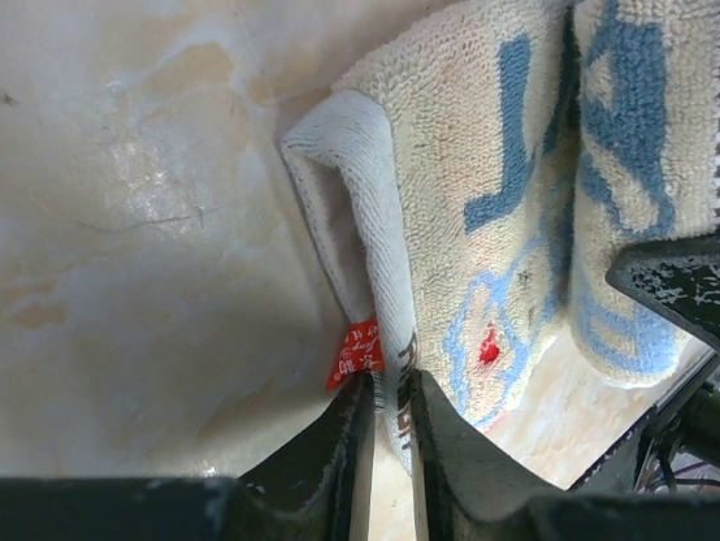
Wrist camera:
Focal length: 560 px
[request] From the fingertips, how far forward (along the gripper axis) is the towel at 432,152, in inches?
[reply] Around 0.6 in.
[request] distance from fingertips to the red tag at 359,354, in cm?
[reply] Around 1.8 cm.
